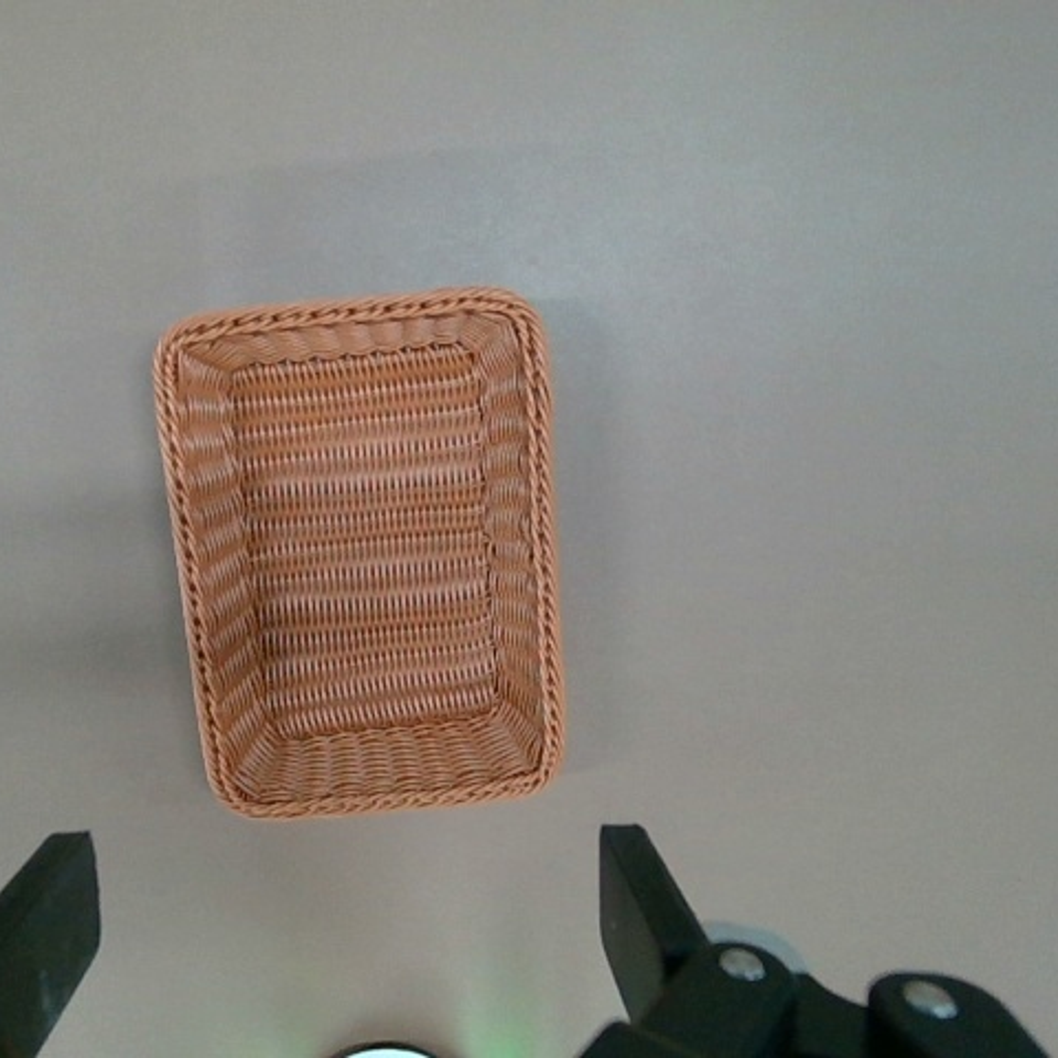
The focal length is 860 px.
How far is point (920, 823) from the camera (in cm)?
65.8
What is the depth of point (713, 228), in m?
0.571
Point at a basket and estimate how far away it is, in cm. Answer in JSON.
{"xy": [353, 446], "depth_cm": 59.0}
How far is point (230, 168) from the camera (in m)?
0.563
